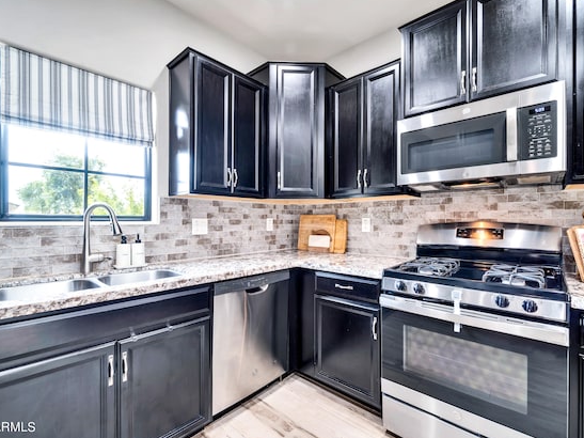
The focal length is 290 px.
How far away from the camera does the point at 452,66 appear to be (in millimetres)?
1695

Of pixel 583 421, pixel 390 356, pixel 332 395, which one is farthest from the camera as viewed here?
pixel 332 395

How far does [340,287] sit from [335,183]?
2.90 feet

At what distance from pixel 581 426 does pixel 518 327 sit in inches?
16.6

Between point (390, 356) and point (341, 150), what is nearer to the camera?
point (390, 356)

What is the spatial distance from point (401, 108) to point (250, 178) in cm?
121

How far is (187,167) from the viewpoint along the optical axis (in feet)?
6.34

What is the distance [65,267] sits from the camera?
1.69 meters

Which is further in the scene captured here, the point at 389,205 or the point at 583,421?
the point at 389,205

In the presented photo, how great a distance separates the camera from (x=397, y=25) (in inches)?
92.7

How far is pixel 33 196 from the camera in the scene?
5.52 ft

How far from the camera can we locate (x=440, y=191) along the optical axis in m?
2.10

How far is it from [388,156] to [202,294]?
1.56 metres

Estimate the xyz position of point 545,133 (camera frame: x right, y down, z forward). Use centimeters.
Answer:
(124, -42, 137)

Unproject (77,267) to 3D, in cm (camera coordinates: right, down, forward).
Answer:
(-126, 29, 174)

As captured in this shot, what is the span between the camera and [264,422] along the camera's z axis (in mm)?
1791

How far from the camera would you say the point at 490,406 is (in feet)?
4.33

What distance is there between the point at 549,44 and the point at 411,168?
868 millimetres

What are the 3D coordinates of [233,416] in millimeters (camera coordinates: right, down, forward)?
(-374, 1268, 1857)

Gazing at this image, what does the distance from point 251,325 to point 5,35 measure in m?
2.10

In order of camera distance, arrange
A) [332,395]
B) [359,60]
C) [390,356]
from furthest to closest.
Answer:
[359,60] > [332,395] > [390,356]

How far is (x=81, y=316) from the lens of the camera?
4.09ft

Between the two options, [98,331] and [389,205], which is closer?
[98,331]
